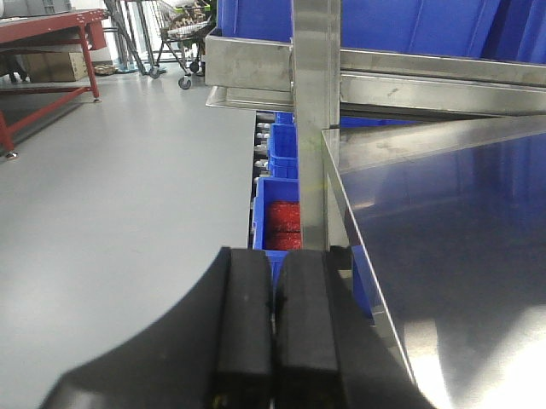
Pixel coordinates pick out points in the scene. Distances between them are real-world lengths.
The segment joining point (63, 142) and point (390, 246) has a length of 110.1 inches.
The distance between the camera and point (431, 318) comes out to 10.8 inches.
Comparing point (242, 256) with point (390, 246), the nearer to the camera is point (242, 256).
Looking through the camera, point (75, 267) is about 60.4 inches away.
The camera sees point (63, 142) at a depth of 108.1 inches.
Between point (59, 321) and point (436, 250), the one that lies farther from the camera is point (59, 321).
